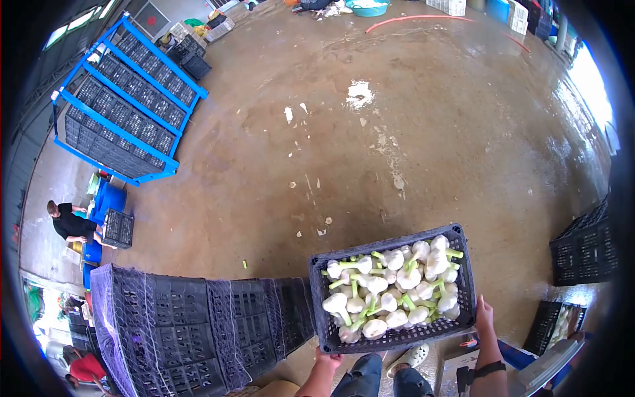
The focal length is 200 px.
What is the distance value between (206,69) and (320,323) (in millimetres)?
3635

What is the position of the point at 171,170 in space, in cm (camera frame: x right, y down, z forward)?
(-146.6, -31.5, 169.2)

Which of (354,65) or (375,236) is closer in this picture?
(375,236)

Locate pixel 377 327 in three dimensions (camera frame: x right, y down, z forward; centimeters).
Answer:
(17.0, 34.0, 45.0)

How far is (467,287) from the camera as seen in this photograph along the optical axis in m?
0.408

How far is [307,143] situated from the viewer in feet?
4.197

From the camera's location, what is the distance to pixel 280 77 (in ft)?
5.592

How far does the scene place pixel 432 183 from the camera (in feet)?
3.153

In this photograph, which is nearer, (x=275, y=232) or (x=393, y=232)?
(x=393, y=232)

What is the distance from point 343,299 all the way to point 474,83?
1.789 m

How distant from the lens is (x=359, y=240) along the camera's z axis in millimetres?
988

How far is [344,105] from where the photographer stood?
133.8cm

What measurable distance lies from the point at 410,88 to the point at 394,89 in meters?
0.135

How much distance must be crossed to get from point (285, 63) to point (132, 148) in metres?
1.794

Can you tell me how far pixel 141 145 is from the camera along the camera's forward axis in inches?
53.04

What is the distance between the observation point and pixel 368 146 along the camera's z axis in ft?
3.803

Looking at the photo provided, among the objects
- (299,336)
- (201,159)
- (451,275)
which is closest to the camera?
(451,275)

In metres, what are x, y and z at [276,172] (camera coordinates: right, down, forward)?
(-0.246, -0.182, 1.290)

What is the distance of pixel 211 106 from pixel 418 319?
8.503 feet

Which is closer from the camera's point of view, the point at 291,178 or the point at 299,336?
the point at 299,336

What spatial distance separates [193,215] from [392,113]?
167.2 centimetres

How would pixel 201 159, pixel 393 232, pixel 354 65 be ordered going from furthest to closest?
1. pixel 201 159
2. pixel 354 65
3. pixel 393 232

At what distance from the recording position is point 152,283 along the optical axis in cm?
25.2
